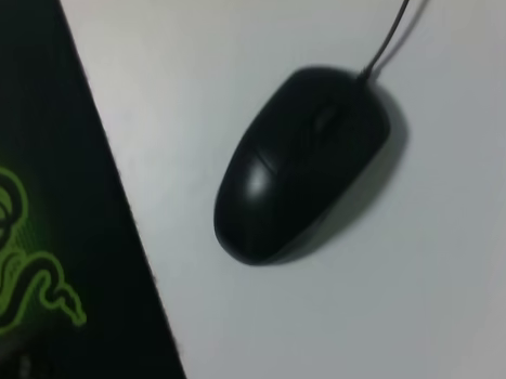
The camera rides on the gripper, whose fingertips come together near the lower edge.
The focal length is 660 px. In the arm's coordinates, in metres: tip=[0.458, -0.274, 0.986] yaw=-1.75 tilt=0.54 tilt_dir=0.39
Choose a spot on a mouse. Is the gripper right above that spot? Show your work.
Mouse: pixel (299, 162)
Going straight down, the gripper lands at: (407, 281)
Offset right in the picture ≈ -0.046 m
Offset up in the picture ≈ 0.059 m
Picture right, in the arm's axes = (cos(yaw), sin(yaw)) = (cos(-1.75), sin(-1.75)) = (-0.178, -0.984)
Picture up, in the arm's axes = (-sin(yaw), cos(yaw)) = (0.984, -0.178)
Move = offset right · picture right + offset up · picture up = -0.046 · (-0.178, -0.984) + 0.059 · (0.984, -0.178) = (0.066, 0.035) m
Target = tip + move = (0.458, -0.274) + (0.066, 0.035) = (0.524, -0.239) m
Distance to move = √(0.066² + 0.035²) = 0.075 m
Lined up (within 0.02 m)? 0.075 ≥ 0.02, so no
